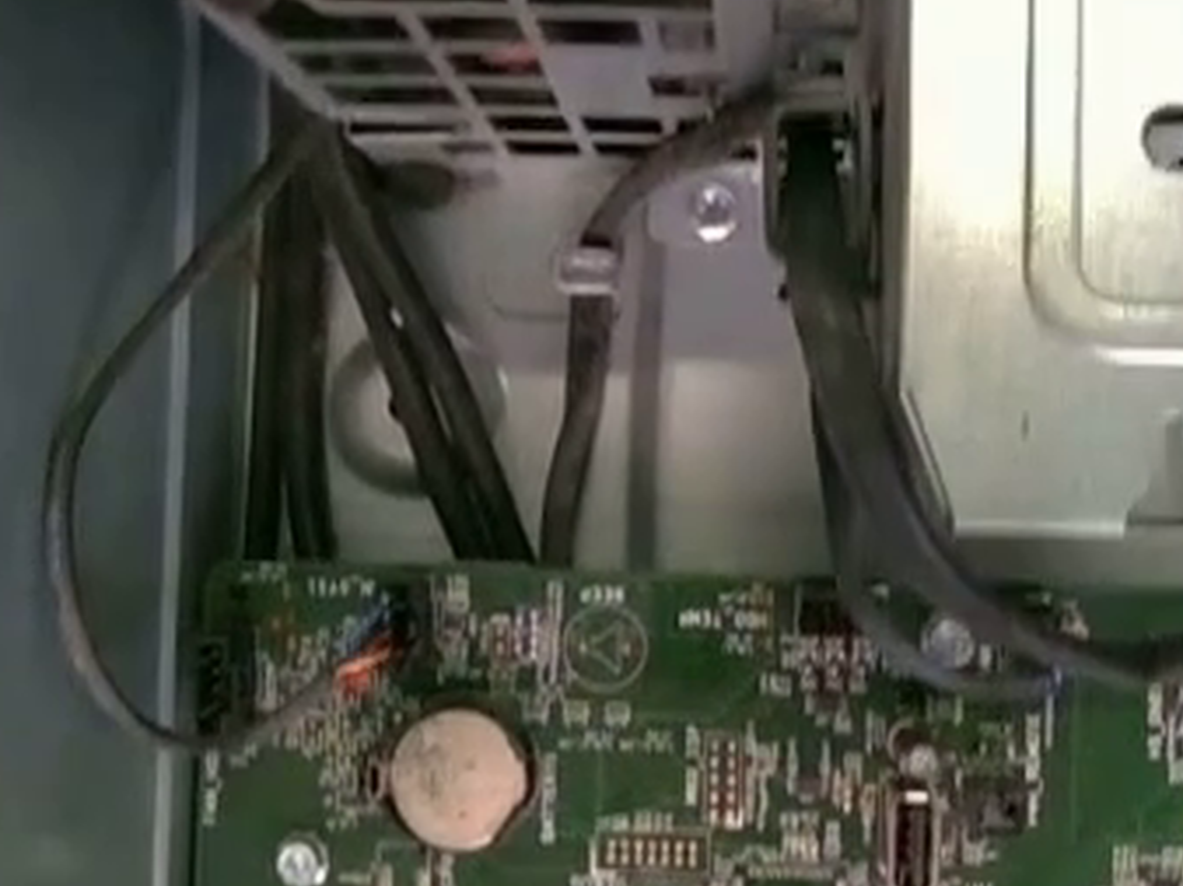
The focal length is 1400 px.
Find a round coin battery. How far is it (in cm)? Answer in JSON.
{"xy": [456, 779], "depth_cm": 20.0}
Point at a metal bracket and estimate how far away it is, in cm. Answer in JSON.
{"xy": [1167, 131], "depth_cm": 12.7}
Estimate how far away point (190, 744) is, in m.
0.185
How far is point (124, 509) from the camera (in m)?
0.186
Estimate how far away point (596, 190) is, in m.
0.222
